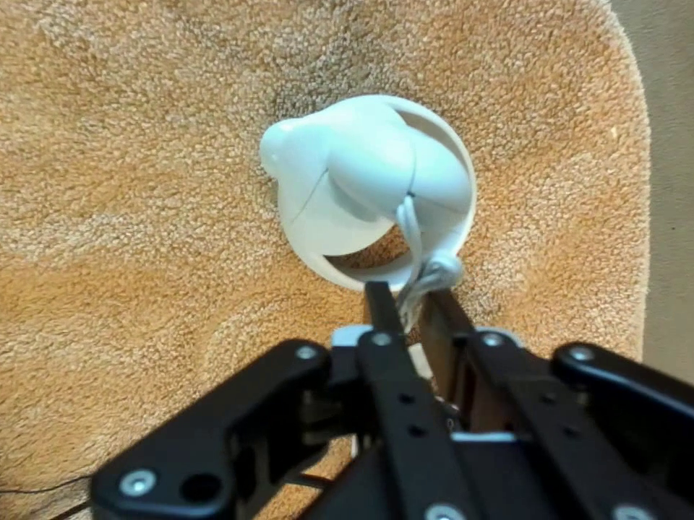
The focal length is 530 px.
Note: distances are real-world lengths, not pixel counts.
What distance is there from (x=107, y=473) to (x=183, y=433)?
14mm

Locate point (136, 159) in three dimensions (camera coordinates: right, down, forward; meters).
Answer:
(-0.096, -0.046, 0.235)

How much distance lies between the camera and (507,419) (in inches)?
3.90

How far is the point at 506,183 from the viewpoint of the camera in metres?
0.291

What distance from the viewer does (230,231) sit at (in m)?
0.255

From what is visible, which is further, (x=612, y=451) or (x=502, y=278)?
(x=502, y=278)

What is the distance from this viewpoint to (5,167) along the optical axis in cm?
22.0

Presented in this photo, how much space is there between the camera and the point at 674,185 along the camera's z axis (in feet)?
4.180

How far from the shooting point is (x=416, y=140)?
0.569ft

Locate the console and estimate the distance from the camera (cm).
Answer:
[334,159], 19.3 cm

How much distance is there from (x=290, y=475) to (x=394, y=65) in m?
0.206

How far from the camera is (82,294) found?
240 millimetres

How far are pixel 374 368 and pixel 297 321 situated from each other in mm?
166

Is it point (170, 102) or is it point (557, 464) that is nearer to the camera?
point (557, 464)

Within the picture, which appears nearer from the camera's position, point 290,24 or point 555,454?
point 555,454

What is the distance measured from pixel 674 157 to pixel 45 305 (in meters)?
1.369

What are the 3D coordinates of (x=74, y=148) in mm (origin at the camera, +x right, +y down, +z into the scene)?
(-120, -49, 227)

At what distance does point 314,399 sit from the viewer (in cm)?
11.4
